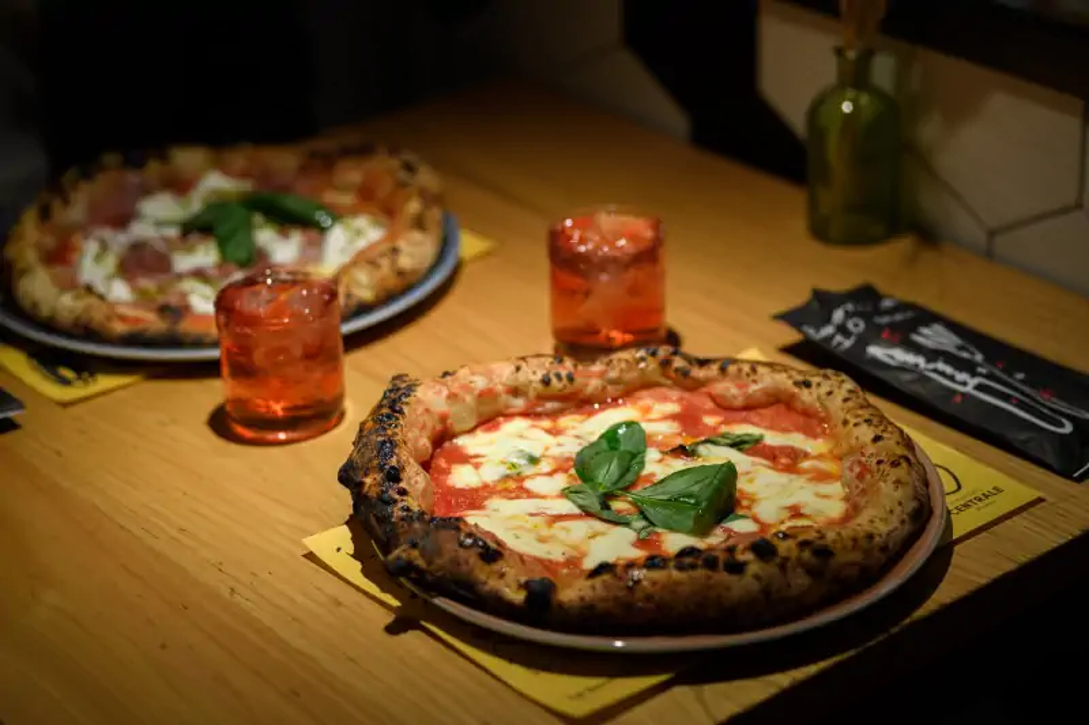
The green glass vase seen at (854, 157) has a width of 0.2 feet.
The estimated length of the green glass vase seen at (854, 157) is 0.4 feet.
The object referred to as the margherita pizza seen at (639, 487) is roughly 1.0 feet long.
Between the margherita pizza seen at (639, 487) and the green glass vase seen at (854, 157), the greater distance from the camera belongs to the green glass vase.
